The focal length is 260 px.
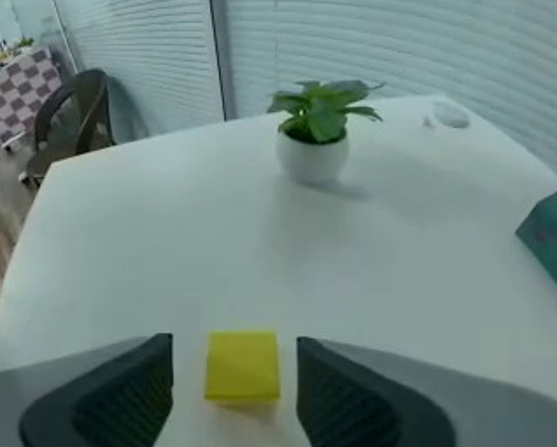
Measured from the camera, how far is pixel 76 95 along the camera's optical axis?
1060 mm

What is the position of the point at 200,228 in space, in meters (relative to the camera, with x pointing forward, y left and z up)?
(0.197, 0.060, -0.004)

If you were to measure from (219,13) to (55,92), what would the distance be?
1276 mm

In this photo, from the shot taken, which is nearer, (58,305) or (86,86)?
(58,305)

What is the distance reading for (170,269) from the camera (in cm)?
17.1

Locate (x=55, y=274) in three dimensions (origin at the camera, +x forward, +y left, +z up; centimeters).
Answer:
(15.9, 17.1, -4.3)

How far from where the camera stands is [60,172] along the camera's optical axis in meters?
0.247

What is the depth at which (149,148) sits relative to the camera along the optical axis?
0.274 meters

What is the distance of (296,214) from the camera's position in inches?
8.22

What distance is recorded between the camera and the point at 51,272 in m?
0.159

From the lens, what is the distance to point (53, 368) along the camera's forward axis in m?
0.114

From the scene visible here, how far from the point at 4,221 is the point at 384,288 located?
2.270 m

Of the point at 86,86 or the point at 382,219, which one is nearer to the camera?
the point at 382,219

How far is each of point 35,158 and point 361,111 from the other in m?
1.662

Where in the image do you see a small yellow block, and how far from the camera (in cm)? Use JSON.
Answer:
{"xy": [242, 365], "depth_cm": 10.7}

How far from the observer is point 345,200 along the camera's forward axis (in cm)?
22.1

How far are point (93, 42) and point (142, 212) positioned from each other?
54.16 inches

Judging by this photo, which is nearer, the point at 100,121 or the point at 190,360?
the point at 190,360
